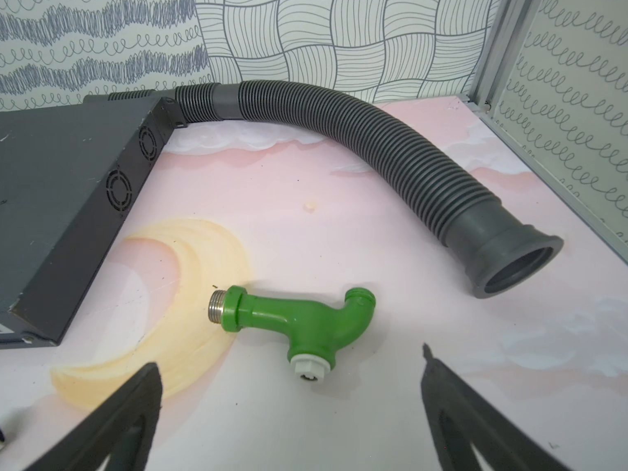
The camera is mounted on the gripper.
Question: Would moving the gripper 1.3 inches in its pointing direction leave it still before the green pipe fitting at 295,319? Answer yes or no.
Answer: Yes.

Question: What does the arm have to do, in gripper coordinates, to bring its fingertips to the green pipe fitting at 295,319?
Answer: Right 0.1 inches, down 1.5 inches and forward 2.5 inches.

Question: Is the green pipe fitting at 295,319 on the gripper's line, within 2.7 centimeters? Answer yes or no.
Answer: No.

